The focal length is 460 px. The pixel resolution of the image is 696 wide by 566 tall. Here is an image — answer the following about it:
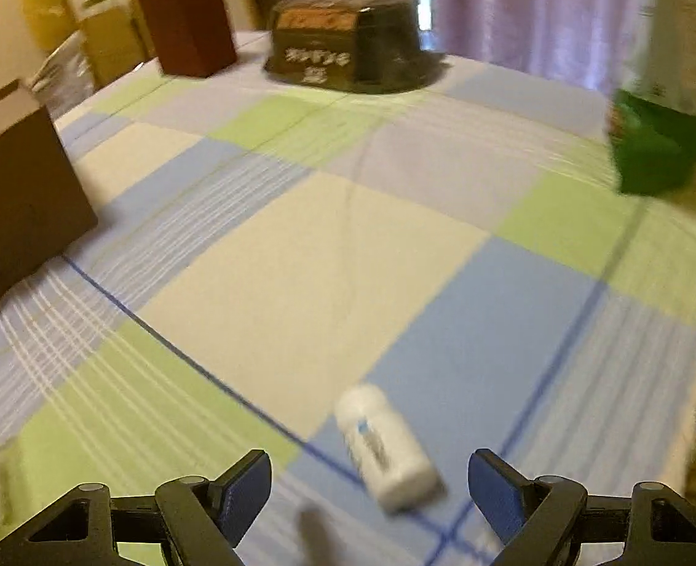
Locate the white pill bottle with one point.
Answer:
(388, 451)

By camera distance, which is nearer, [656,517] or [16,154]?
[656,517]

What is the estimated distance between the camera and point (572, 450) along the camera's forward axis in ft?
0.586

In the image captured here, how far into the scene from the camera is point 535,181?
315mm

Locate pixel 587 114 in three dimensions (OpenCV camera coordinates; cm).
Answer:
(22.9, -17.2, 38.6)

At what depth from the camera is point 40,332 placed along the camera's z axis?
0.269 metres

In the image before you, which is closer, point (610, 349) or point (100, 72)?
point (610, 349)

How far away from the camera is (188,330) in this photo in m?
0.253

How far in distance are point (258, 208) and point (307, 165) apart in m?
0.059

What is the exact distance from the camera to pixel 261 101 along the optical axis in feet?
1.504

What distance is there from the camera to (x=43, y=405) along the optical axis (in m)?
0.227

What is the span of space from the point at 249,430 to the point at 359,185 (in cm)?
19.4

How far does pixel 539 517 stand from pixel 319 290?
20.1 centimetres

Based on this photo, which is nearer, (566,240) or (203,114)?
(566,240)

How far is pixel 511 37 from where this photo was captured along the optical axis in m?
1.202

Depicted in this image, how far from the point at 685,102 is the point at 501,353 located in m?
0.225

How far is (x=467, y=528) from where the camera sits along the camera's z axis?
163mm

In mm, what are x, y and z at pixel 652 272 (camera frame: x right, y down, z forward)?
(190, -13, 244)
